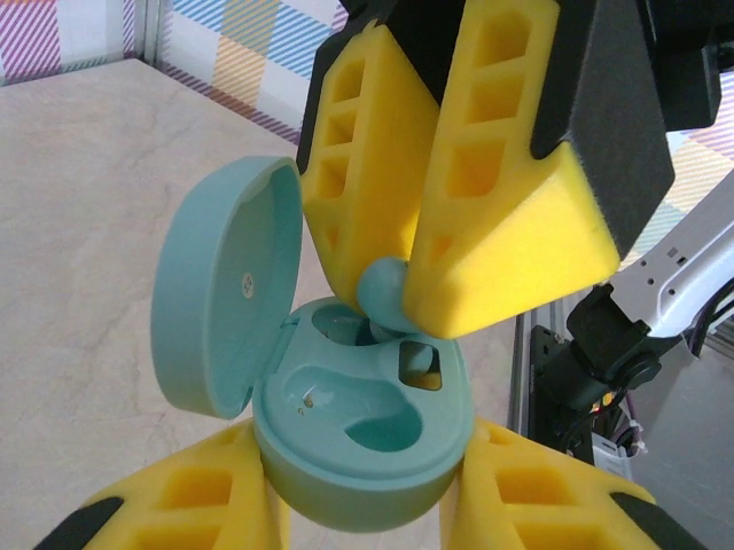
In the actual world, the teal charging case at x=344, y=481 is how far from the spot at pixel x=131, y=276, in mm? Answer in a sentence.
The direct distance between the teal charging case at x=344, y=481 and the spot at pixel x=131, y=276 works out to 412 mm.
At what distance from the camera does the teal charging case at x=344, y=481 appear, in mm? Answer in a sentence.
The teal charging case at x=344, y=481 lies at roughly 64 mm from the camera.
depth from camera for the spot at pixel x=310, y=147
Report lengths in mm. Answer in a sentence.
Along the camera's viewing axis, the spot at pixel x=310, y=147 is 112 mm out.
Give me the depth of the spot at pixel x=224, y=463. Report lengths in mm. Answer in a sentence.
From where the picture was taken, the spot at pixel x=224, y=463 is about 70 mm away.
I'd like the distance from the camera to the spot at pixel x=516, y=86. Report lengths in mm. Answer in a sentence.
Relative to the camera, the spot at pixel x=516, y=86 sits at a depth of 74 mm.
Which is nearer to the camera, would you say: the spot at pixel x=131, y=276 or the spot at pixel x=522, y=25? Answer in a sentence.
In the comparison between the spot at pixel x=131, y=276 and the spot at pixel x=522, y=25, the closer to the camera is the spot at pixel x=522, y=25.
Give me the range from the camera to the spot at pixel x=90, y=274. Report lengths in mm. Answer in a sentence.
Relative to the camera, the spot at pixel x=90, y=274 sits at a depth of 402 mm.
